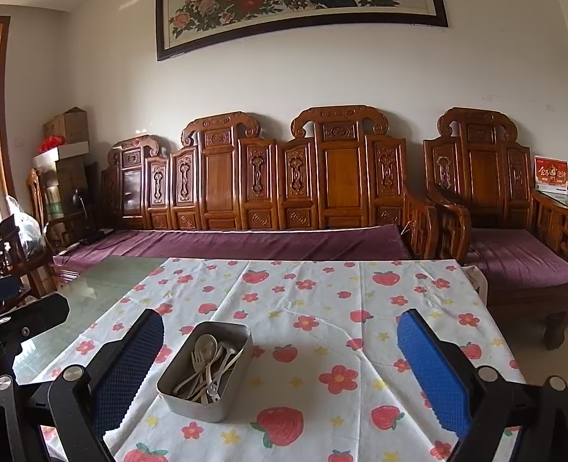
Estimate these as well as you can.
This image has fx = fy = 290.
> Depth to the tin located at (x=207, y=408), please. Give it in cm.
approx. 36.9 cm
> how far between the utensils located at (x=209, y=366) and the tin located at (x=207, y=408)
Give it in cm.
approx. 11.9 cm
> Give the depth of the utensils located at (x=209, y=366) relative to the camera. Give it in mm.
approx. 484 mm
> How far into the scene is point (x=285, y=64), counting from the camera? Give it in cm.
approx. 144.3 cm
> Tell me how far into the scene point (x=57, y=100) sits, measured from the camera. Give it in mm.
approx. 1857 mm
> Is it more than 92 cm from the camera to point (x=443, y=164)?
yes
